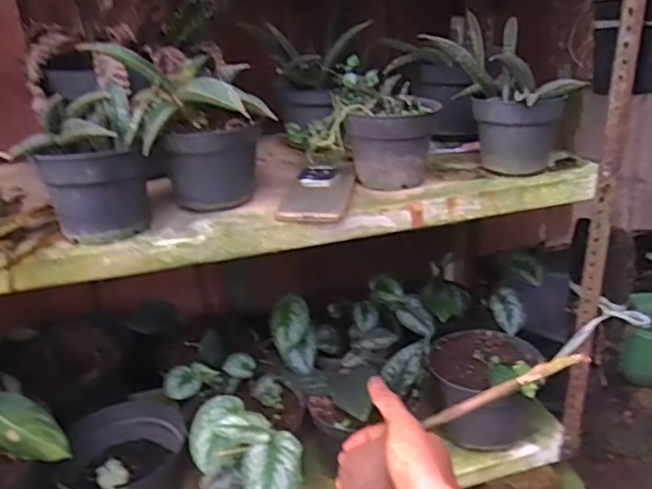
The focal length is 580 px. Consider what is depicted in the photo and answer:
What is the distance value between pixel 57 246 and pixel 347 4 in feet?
2.18

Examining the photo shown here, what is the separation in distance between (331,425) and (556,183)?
17.92 inches

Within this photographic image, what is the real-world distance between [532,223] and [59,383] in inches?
40.42

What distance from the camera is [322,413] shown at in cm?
86.3

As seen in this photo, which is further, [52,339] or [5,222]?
[52,339]

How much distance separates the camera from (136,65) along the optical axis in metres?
0.60

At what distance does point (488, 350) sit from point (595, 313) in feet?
0.67

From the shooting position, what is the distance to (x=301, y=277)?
3.977 ft

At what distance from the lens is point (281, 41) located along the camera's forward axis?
85.3cm

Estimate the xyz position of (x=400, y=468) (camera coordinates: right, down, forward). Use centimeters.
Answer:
(5.9, 17.6, 46.0)

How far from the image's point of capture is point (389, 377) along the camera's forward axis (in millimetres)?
836

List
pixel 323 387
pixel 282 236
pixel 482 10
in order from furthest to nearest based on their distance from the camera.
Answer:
pixel 482 10, pixel 323 387, pixel 282 236

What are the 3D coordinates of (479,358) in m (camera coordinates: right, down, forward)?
(0.253, 0.187, 0.953)

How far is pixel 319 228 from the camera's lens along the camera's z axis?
2.169ft

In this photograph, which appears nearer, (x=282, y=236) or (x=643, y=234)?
(x=282, y=236)

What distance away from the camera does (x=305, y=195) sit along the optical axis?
28.00 inches

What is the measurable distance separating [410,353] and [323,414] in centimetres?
15.8

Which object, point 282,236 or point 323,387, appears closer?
point 282,236

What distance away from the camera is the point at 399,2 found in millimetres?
1018

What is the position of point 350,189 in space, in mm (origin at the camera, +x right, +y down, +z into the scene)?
(31, -67, 714)

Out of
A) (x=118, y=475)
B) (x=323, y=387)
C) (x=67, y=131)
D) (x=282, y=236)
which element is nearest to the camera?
(x=67, y=131)

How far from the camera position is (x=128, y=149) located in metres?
0.59

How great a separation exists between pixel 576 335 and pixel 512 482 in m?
0.25
